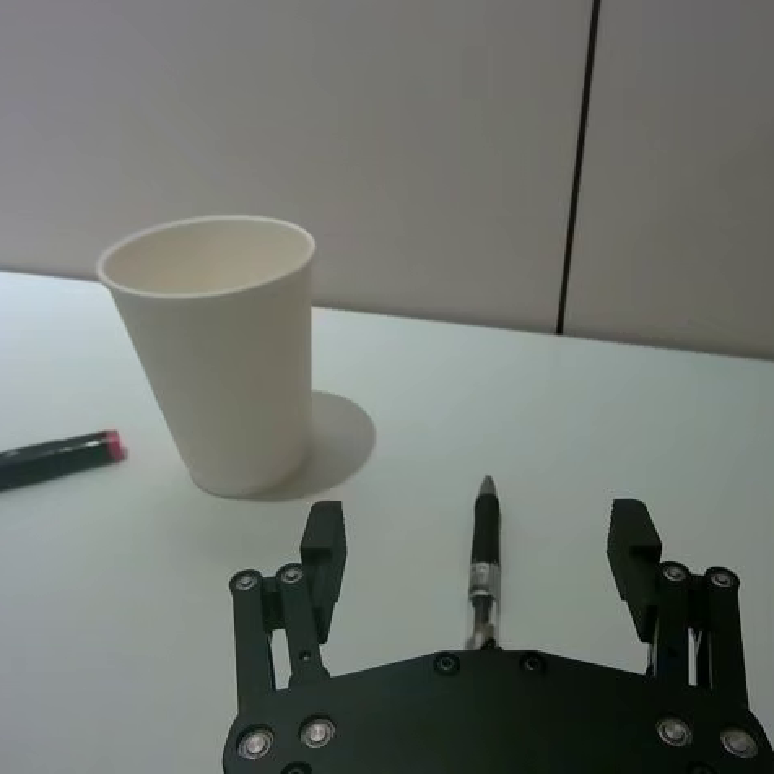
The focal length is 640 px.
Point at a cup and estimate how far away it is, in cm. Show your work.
Location: (197, 273)
Endpoints: (187, 220), (300, 463)
Apparent size = sqrt((300 - 187)**2 + (463 - 220)**2) = 268 px
Actual size ~ 12.8 cm
Depth = focal length * actual size / apparent size = 640 * 12.8 / 268 = 30.6 cm
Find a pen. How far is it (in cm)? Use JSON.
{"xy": [483, 591], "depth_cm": 24.7}
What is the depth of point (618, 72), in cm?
35.2
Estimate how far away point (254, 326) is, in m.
0.25
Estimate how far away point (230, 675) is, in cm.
23.1
